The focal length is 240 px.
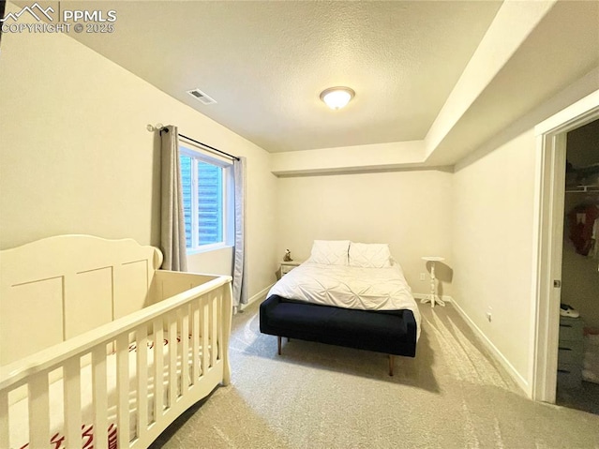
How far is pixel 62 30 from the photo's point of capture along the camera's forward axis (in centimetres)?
143

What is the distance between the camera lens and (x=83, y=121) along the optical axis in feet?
5.15

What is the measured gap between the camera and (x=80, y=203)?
1.56 meters

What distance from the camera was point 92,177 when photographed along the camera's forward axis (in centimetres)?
163

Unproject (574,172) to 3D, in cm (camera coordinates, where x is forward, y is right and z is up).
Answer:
(193, 224, 42)

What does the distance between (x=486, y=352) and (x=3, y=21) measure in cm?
411

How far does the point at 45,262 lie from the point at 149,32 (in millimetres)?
1498

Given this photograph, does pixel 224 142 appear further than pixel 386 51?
Yes

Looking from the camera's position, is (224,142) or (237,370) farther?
(224,142)

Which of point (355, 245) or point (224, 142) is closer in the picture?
point (224, 142)

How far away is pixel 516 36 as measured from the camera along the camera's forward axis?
3.75 feet

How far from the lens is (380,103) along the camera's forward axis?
2344 millimetres

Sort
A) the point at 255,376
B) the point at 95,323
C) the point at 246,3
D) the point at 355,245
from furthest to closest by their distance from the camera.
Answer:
the point at 355,245 > the point at 255,376 > the point at 95,323 > the point at 246,3

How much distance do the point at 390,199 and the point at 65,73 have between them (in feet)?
12.9

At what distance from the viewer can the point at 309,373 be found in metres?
1.98

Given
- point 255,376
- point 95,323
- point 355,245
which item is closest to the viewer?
point 95,323

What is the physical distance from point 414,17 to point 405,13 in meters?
0.07

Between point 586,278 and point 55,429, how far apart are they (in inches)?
141

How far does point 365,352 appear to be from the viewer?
230 cm

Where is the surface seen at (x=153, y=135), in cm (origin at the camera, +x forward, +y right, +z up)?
(205, -127, 77)

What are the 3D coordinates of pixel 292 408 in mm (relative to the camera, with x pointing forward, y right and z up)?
(1608, -53, -1253)

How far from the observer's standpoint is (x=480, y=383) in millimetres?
1834

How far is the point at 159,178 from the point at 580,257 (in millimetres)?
3698
